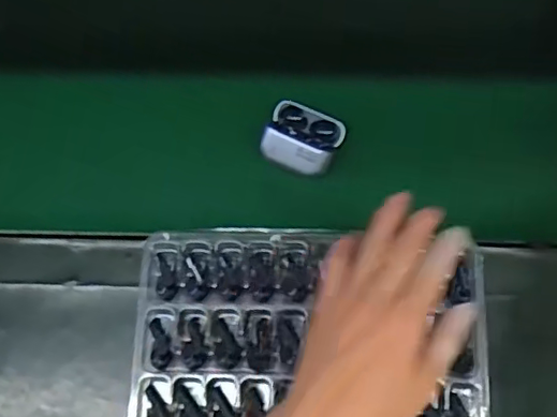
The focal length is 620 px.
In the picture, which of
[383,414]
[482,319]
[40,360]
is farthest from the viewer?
[40,360]

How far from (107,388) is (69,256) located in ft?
0.361

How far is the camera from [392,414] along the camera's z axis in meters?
0.330

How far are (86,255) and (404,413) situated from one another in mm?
299

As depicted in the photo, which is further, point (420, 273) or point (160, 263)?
point (160, 263)

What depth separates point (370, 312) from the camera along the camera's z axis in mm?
339

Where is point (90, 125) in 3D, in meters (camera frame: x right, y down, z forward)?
(-0.278, -0.123, 0.944)

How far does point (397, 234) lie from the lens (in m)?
0.378

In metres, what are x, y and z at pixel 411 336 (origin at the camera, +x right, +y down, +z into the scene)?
(0.073, 0.070, 0.340)

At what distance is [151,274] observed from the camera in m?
0.470

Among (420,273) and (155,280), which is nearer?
(420,273)

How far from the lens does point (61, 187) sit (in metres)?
0.908

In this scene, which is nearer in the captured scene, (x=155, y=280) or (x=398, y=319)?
(x=398, y=319)

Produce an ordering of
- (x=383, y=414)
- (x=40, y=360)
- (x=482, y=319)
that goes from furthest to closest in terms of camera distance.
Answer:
1. (x=40, y=360)
2. (x=482, y=319)
3. (x=383, y=414)

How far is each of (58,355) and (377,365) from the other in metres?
0.290

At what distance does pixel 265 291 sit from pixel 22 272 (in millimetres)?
207

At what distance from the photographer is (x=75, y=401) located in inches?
19.83

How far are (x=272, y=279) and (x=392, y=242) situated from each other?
0.409ft

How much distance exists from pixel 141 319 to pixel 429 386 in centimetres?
22.0

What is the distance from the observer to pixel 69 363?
1.663ft

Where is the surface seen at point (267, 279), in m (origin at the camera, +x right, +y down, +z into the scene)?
(-0.008, 0.053, 0.472)

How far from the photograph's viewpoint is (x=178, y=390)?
0.455 m

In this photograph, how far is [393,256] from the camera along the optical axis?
1.213ft
